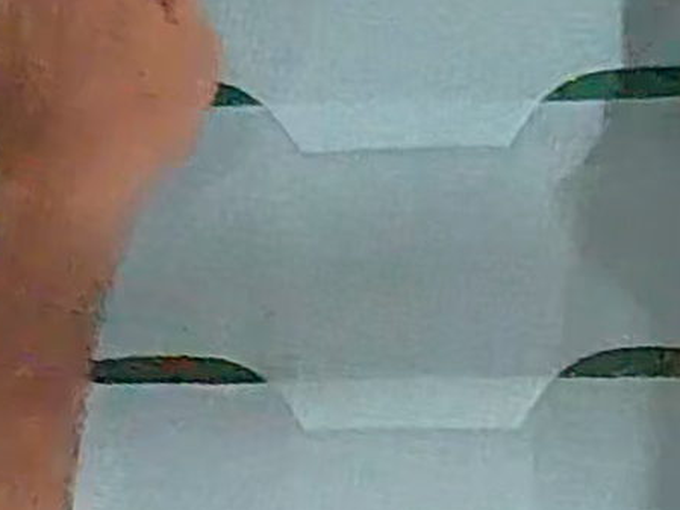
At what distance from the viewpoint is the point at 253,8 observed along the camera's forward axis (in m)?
0.49

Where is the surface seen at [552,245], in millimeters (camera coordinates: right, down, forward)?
(89, -4, 475)

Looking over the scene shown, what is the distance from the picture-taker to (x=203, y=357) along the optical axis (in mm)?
497

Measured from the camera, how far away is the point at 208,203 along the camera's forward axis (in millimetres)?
492

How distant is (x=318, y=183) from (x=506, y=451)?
0.457 ft

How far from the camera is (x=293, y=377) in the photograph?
0.50 m

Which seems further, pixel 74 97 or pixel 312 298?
pixel 312 298

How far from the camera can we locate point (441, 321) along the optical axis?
0.49 metres

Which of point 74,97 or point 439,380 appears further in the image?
point 439,380

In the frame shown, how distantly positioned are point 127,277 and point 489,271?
0.15 m

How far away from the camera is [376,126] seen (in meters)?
0.49

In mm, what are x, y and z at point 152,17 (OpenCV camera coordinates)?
(-76, -97, 472)

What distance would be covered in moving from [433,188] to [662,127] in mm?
99

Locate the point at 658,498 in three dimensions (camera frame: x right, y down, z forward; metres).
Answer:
(0.133, 0.102, 0.468)

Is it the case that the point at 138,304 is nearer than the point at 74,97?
No

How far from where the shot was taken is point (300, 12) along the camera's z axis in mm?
488

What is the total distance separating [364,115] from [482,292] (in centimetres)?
9.1

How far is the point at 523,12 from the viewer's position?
47.5 cm

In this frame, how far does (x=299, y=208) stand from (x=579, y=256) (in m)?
0.12

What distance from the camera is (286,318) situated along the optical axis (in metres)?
0.50

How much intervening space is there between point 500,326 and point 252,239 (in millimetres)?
113
